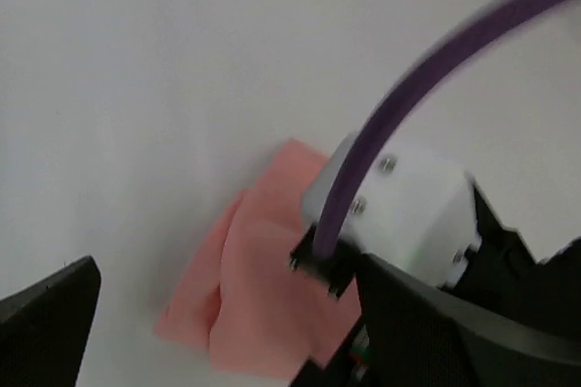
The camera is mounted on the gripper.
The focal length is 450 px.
Say whether the pink cloth seen at (262, 317) is left of the gripper.
Answer: No.
Ignoring left-right and up-down, how far ahead of the fingers along the approach axis is the pink cloth seen at (262, 317)?
Answer: It's 0.083 meters.
